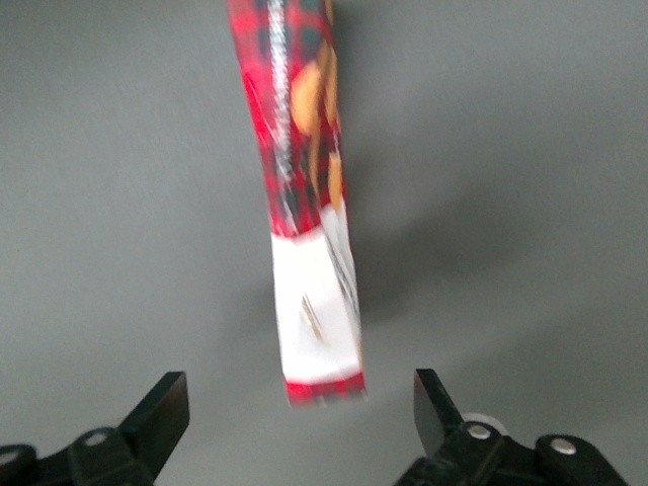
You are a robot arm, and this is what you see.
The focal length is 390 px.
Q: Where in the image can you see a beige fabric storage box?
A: I can't answer that: there isn't a beige fabric storage box in the photo.
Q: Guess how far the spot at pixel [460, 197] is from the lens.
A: The estimated depth of the spot at pixel [460, 197] from the camera is 27.4 centimetres.
